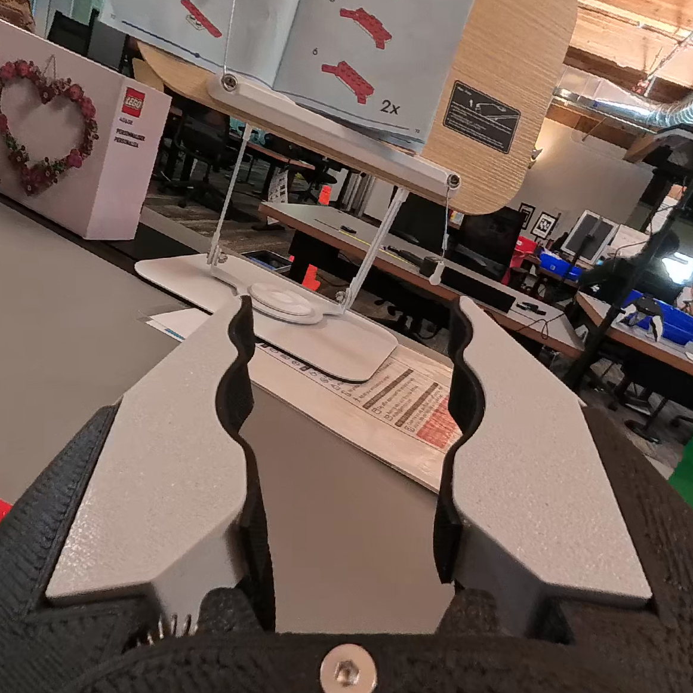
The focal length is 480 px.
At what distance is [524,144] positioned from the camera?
1.421 ft

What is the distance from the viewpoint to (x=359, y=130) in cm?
37.8

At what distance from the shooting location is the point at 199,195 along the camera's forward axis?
4.442 metres

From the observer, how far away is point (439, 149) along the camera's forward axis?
0.412 metres

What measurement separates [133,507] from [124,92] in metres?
0.419

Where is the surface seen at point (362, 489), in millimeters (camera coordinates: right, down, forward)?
(9, 78, 262)

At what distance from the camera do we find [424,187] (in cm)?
40.9

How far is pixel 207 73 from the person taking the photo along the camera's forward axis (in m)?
0.357

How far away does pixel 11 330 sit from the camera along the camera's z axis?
0.888 feet

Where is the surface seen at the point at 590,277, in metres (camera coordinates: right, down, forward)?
(1.768, -0.498, 3.444)

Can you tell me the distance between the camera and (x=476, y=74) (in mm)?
411

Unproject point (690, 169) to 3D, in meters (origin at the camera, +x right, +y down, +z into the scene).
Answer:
(0.978, -0.503, 1.347)

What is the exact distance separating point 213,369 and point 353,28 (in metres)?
0.355

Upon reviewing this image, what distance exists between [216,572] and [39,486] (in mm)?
33

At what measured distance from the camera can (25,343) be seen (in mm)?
266

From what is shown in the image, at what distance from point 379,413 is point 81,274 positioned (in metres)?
0.247

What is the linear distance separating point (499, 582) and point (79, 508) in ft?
0.205
